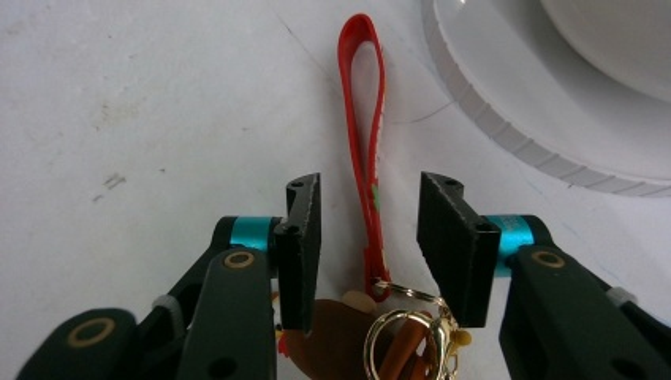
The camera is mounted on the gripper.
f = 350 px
Distance of the red strap at (360, 119) from the lens?
A) 14 centimeters
B) 66 centimeters
C) 31 centimeters
D) 7 centimeters
A) 14 centimeters
distance from the spot at pixel (307, 16) to the spot at pixel (447, 273)?
A) 20 centimeters
B) 13 centimeters
B) 13 centimeters
From the camera's point of view, is the spot at pixel (447, 273) or the brown keychain charm at (341, 339) farther away?
A) the spot at pixel (447, 273)
B) the brown keychain charm at (341, 339)
B) the brown keychain charm at (341, 339)
Is the spot at pixel (293, 268) less than 4.8 centimeters from the camera?
A) No
B) Yes
A) No
Would you say the spot at pixel (435, 60) lies more than 20 centimeters from where the camera is?
A) No
B) Yes
A) No
please estimate depth for the spot at pixel (244, 141)
A) 14 centimeters
B) 8 centimeters
A) 14 centimeters
